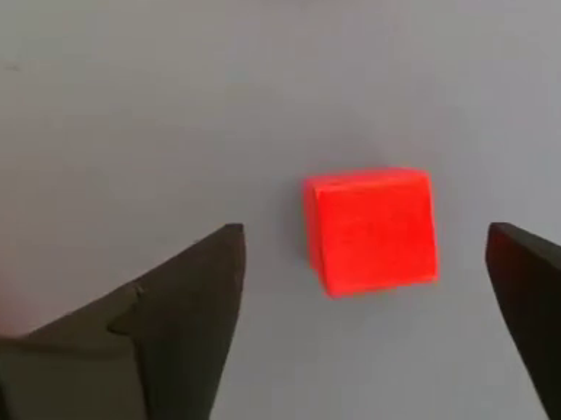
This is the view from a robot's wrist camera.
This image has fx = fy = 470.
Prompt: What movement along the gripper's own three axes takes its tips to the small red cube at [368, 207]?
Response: right 0.001 meters / up 0.005 meters / forward 0.008 meters

